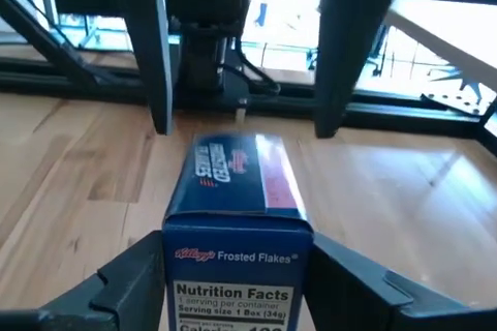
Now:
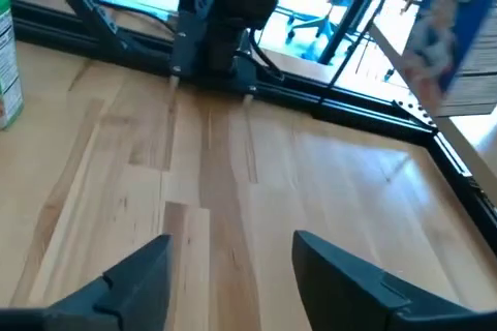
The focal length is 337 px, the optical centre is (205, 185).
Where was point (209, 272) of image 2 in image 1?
hidden
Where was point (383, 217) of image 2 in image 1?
[433, 230]
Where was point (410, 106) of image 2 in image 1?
[445, 96]
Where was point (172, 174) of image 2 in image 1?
[140, 205]
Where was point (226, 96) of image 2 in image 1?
[216, 116]
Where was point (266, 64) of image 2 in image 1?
[258, 78]
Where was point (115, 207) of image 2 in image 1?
[60, 252]
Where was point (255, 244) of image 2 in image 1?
hidden
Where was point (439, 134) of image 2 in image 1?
[491, 121]
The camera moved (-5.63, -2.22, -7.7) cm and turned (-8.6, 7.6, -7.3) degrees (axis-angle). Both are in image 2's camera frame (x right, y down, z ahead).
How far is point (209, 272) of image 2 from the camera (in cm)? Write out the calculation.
In image 1: hidden, so can't triangulate
Estimated depth ≈ 28.8 cm
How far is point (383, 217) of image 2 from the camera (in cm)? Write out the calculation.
In image 1: (433, 230)
Lens distortion: small
Corrected for the turn = (433, 230) rotated by (8.6, -7.6, 7.3) degrees = (367, 201)
Shift in x = 367 - 383 = -16 px
Pixels from centre = 367 - 205 = 162 px
Depth = (focal length × move right - pixels from centre × move ahead) / shift = (337 × (-5.63) - 162 × (-7.7)) / (-16) = (-1897.31 - (-1247.4)) / (-16) = -649.91 / (-16) = 40.6 cm
